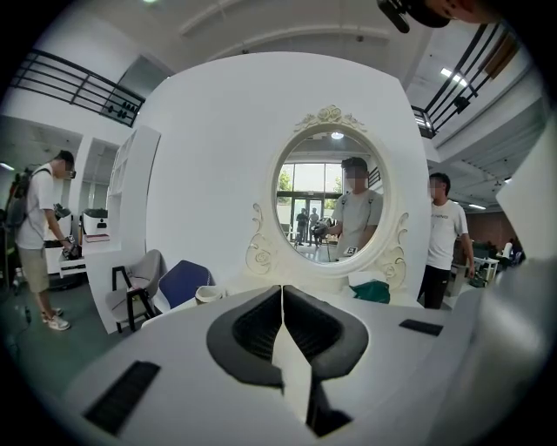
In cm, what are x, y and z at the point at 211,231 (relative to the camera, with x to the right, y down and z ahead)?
(-34.1, 4.6, 62.5)

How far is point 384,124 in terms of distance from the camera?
1.269 ft

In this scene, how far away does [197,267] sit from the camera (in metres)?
0.674

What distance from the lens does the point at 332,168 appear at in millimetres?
494

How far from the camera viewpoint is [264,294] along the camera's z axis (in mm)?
87

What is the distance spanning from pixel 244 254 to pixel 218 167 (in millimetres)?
453

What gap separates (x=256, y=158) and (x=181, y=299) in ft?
2.852

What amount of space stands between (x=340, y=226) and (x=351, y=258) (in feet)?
0.415

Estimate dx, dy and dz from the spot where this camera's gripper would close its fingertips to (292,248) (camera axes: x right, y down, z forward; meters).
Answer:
(0.047, 0.051, 0.399)

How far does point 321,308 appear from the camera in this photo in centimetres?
6.7

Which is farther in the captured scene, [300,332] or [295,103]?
[295,103]

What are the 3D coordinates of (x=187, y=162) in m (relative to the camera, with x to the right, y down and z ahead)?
(-0.591, -0.387, 0.707)

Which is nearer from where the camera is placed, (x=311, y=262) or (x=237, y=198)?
(x=311, y=262)

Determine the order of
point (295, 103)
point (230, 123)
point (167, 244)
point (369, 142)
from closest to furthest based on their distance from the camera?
point (369, 142), point (295, 103), point (230, 123), point (167, 244)

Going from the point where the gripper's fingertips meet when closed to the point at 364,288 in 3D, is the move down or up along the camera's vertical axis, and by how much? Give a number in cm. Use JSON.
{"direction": "down", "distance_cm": 14.5}

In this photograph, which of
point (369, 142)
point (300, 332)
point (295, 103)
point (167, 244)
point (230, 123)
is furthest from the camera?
point (167, 244)

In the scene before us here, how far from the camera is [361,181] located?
45.5 cm

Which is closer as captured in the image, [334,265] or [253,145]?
[334,265]

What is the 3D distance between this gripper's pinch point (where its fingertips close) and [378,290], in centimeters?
39.3

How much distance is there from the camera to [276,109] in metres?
0.514

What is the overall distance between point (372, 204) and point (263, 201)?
42.6 cm

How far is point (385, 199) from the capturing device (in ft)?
1.335

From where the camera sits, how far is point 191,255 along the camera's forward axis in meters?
0.691

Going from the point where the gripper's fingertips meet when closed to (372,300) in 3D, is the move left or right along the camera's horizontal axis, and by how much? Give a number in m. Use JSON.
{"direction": "right", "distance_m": 0.274}

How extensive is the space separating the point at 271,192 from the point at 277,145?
203 mm

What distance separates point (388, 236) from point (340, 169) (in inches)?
12.41

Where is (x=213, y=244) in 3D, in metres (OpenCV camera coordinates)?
(-0.333, 0.113, 0.625)
